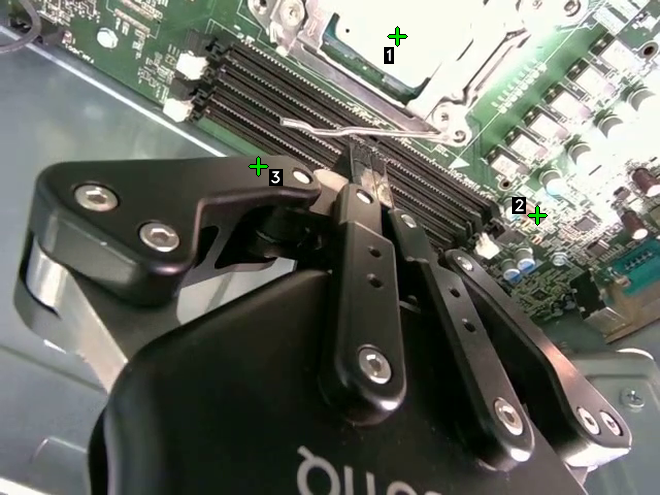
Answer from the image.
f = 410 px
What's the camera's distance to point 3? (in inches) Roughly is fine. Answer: Around 4 inches.
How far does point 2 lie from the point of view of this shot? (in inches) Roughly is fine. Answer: Depth: 8 inches.
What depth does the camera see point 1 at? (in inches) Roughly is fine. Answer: Close to 6 inches.
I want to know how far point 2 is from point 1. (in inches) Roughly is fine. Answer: Looks like 4 inches.
